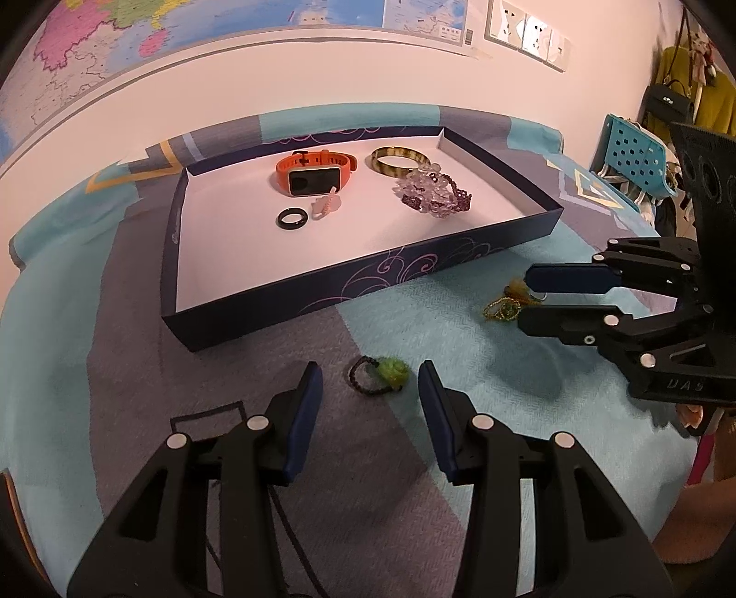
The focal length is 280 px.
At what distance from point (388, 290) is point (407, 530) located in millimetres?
127

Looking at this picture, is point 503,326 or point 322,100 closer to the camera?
point 503,326

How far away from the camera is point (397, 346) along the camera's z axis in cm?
14.2

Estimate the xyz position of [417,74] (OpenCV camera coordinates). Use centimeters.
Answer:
(6.8, -31.3, 30.2)

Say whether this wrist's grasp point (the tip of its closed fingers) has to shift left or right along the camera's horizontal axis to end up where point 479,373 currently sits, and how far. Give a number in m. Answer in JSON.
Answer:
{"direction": "right", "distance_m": 0.056}

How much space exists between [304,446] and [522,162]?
422 mm

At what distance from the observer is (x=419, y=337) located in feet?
0.48

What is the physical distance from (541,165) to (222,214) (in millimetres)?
430

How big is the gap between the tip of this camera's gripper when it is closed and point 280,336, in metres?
0.05

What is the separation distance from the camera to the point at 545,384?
0.13 metres

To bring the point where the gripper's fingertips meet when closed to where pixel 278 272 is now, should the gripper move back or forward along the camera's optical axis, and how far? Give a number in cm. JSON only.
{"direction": "forward", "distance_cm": 3.4}

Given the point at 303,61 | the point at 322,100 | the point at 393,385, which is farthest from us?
the point at 322,100

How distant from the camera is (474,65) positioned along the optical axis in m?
0.31

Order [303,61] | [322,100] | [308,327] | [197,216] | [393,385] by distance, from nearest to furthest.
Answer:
[393,385]
[308,327]
[197,216]
[303,61]
[322,100]

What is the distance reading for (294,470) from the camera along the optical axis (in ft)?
0.23

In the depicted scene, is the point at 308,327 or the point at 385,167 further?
the point at 385,167

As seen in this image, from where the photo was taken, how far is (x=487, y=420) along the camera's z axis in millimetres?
76

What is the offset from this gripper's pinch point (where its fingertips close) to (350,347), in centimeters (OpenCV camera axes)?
(-0.9, -1.0, 0.8)

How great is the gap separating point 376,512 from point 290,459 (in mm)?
52

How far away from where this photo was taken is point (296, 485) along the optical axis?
95 mm

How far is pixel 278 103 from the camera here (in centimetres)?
26.9

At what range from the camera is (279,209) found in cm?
20.4

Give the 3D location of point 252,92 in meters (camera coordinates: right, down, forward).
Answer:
(-0.137, -0.239, 0.245)

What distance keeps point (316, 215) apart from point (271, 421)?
159mm

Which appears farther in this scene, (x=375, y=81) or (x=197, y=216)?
(x=375, y=81)

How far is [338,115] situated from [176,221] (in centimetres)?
24.1

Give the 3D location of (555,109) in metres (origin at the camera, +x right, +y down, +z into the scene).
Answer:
(0.414, -0.416, 0.419)
